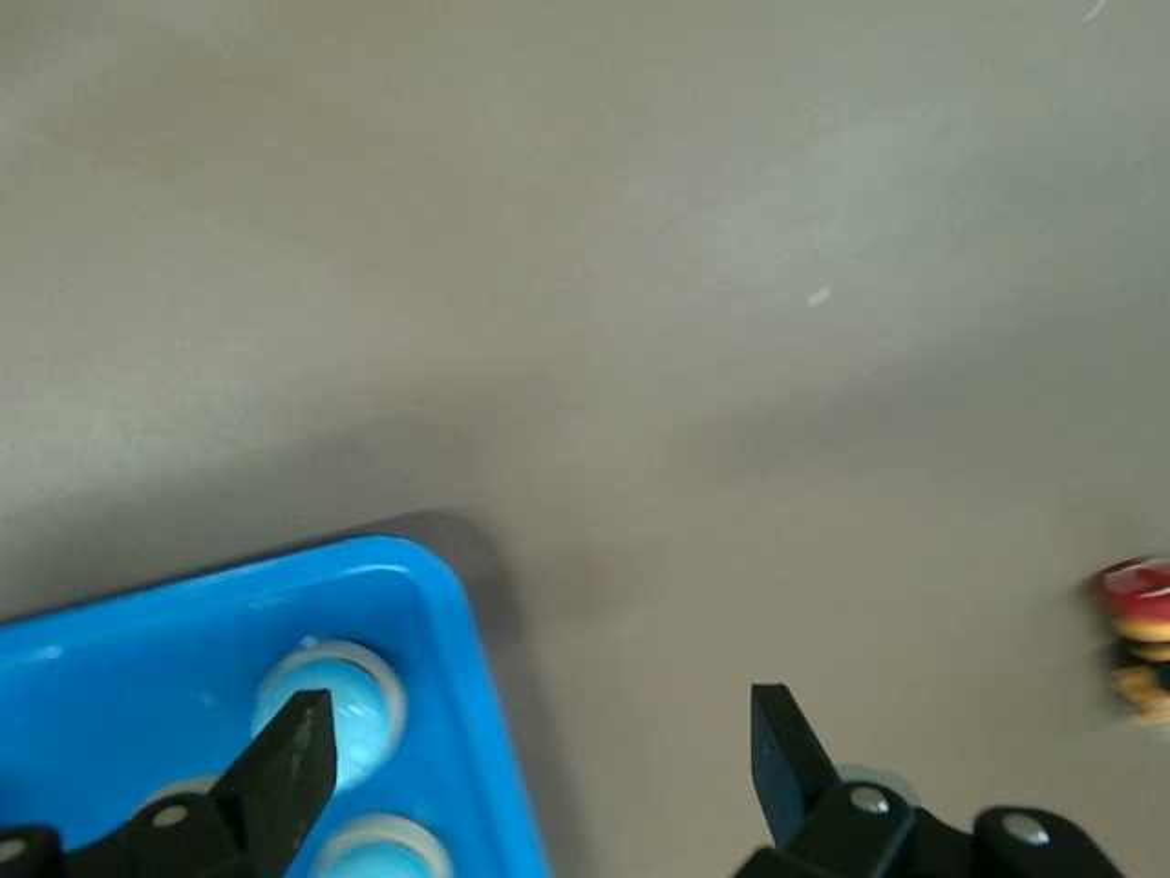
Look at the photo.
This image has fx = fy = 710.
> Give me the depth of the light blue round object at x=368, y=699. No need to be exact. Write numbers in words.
Twelve inches
